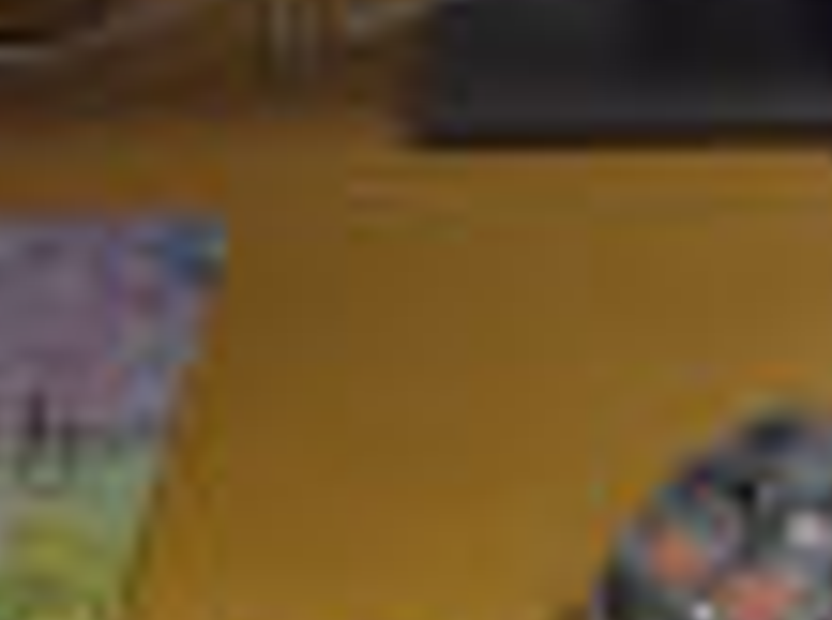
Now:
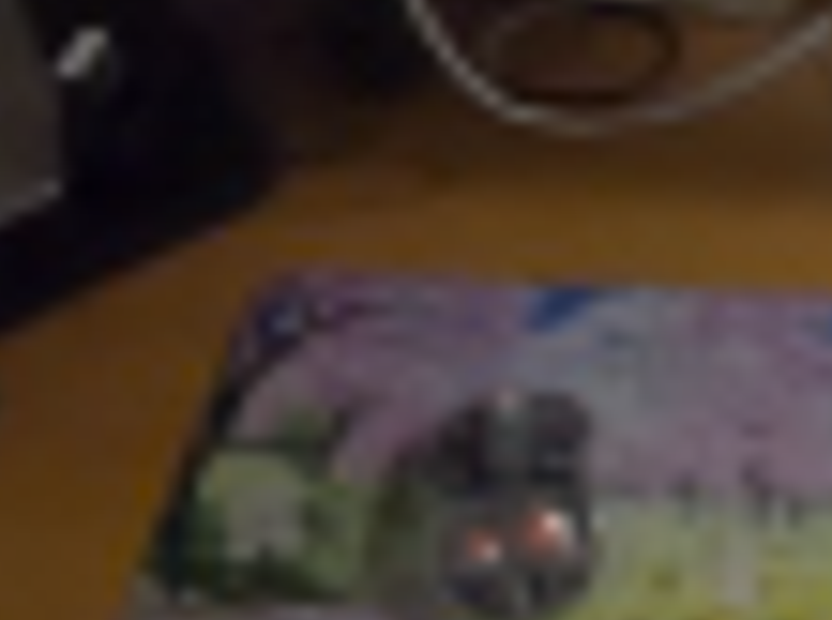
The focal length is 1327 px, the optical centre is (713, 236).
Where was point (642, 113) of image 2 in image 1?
[38, 51]
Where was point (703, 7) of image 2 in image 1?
out of view
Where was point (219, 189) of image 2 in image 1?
out of view
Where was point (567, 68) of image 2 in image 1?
out of view
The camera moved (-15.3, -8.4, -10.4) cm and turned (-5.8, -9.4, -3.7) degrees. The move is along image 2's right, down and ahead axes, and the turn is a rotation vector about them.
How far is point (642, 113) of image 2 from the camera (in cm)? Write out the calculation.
Match in image 1: (38, 51)
Lens distortion: too large to triangulate
Depth ≈ 62.8 cm
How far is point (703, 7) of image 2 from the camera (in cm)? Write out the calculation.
Match in image 1: out of view, so can't triangulate
Depth ≈ 68.9 cm
